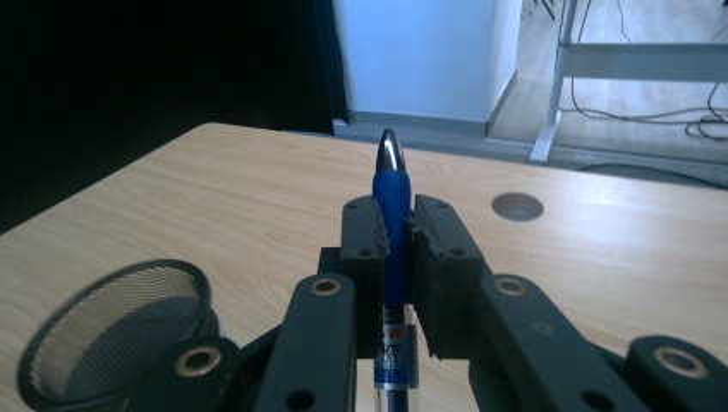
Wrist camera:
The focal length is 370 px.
How do the surface at (615,35) and the blue pen at (392,184) compare, which is closer to the camera?
the blue pen at (392,184)

How do the surface at (279,148) and the surface at (222,30) compare, which is closer to the camera?
the surface at (279,148)

How do the surface at (428,315) and the surface at (160,60) compare, which is closer to the camera?
the surface at (428,315)

How do the surface at (546,28) and the surface at (431,18) compare, which is closer to the camera?
the surface at (431,18)

How far apart are the blue pen at (392,184) and the surface at (279,148) in real space, point to point?
0.48 m

need distance the surface at (431,18) to the surface at (546,28)
2.17 m

